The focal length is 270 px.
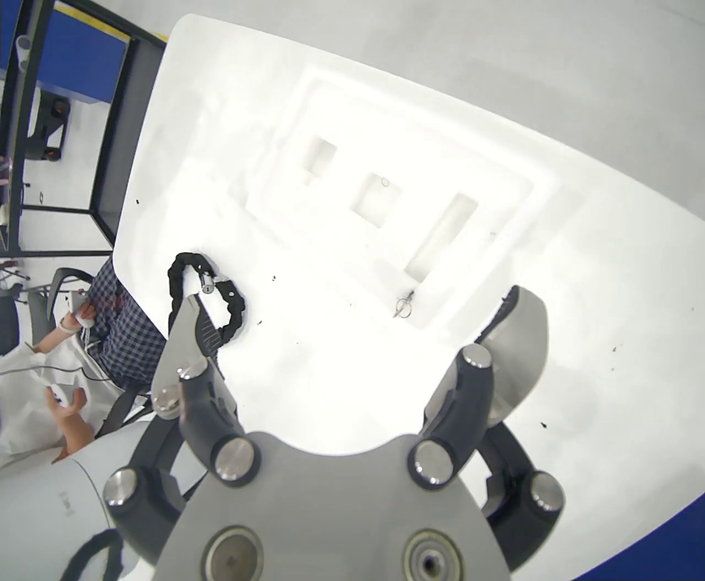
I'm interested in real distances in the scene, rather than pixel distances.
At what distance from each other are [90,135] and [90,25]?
0.826 m

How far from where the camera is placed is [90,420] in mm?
726

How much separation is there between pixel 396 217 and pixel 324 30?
1.128m

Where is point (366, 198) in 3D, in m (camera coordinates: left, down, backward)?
(-0.025, -0.092, -0.303)

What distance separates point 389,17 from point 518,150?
3.304 ft

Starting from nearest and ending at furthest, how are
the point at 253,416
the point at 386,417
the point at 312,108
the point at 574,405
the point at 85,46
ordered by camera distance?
1. the point at 574,405
2. the point at 312,108
3. the point at 386,417
4. the point at 253,416
5. the point at 85,46

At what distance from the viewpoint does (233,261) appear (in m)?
0.447

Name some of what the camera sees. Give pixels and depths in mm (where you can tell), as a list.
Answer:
- white foam tray [495, 164]: 239 mm
- small metal key [403, 305]: 291 mm
- black fabric-covered chain lock [211, 300]

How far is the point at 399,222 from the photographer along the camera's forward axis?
0.948 ft

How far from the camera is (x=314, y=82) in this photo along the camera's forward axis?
1.019ft

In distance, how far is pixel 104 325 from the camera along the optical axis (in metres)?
0.799

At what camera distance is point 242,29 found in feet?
1.277

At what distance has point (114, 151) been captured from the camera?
3.332 feet

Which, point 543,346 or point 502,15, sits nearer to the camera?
point 543,346

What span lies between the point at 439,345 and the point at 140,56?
1.368 meters

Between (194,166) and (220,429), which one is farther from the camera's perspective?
(194,166)

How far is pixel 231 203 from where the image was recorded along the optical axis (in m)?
0.437

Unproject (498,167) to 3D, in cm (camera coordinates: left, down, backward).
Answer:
(-14.5, -10.3, -23.8)
